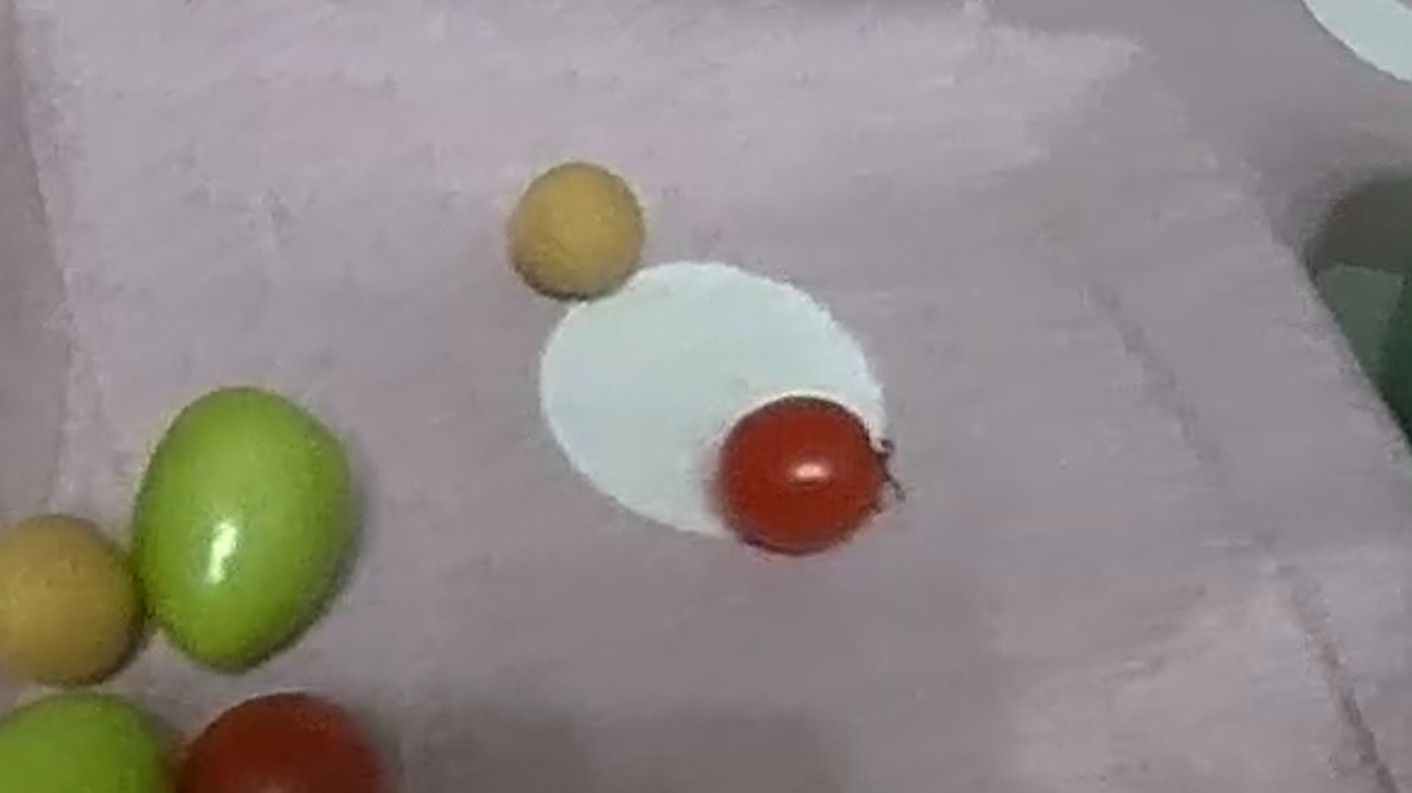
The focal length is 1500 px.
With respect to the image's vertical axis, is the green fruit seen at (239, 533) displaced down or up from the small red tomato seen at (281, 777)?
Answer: up
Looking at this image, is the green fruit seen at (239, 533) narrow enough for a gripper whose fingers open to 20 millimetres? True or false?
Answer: false
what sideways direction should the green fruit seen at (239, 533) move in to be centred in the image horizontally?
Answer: right
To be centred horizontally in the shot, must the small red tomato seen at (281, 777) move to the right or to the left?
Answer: right
